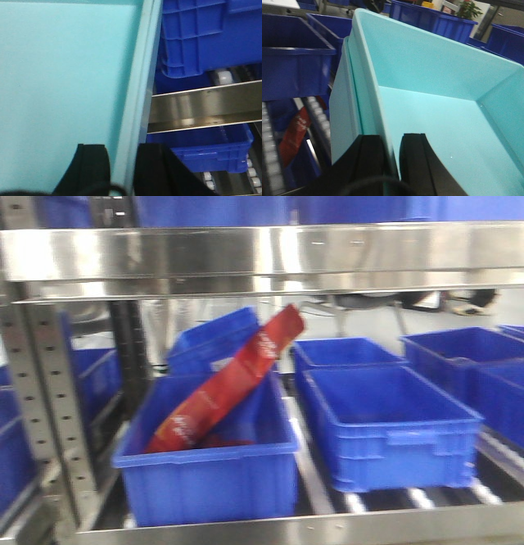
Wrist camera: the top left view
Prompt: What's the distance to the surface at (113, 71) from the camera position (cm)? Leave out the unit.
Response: 22

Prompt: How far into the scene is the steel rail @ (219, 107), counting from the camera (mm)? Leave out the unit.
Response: 480

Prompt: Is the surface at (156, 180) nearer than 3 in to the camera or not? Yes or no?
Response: no

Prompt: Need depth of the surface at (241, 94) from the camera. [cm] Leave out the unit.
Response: 46

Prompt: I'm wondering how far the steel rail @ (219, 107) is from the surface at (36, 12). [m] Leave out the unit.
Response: 0.36

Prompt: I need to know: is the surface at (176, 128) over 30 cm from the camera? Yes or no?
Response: yes

